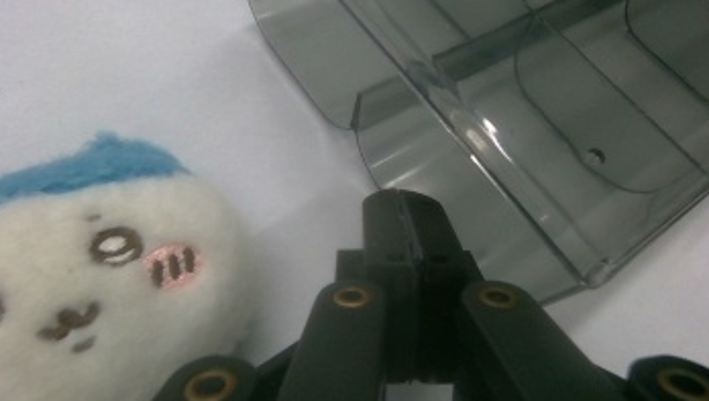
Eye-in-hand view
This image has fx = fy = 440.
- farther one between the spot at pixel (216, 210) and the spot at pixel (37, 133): The spot at pixel (37, 133)
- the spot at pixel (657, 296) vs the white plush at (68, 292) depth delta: 2.0 inches
